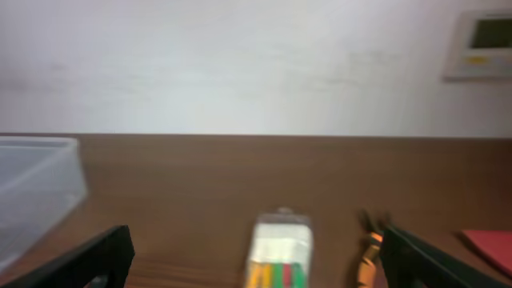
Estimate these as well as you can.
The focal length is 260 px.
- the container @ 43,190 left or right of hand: left
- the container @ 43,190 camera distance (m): 0.339
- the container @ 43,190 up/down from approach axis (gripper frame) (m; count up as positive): -0.127
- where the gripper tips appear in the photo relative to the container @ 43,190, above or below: below
